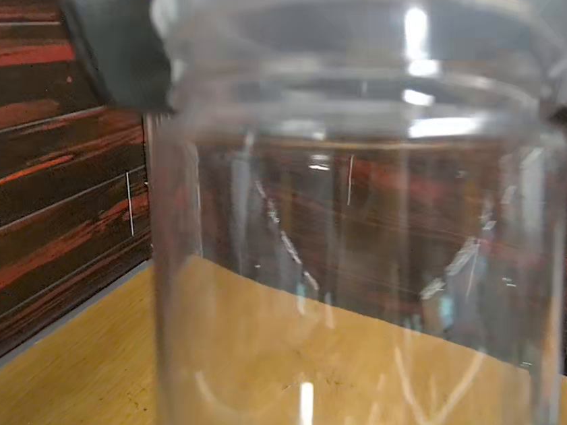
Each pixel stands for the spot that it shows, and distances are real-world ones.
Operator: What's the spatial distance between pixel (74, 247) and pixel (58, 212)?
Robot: 6.0 cm
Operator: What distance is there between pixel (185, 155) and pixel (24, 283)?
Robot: 67.9 cm
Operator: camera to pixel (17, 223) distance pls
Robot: 63.0 cm
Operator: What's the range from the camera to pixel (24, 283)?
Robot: 65.1 cm
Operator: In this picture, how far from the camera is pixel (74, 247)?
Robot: 71.7 cm
